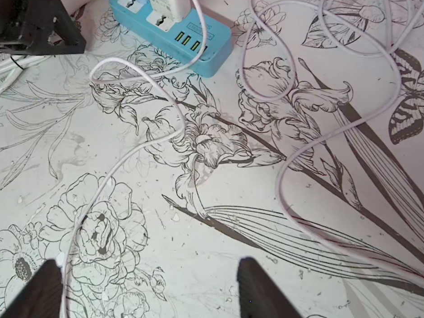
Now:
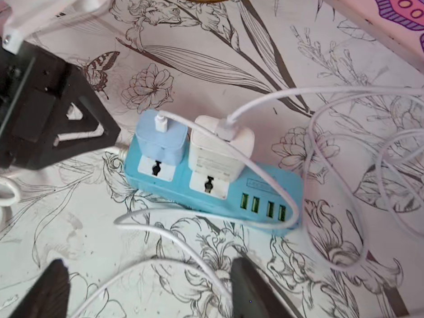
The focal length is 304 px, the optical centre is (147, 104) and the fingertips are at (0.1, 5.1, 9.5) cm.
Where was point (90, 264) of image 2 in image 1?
[96, 164]
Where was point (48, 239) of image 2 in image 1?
[59, 157]
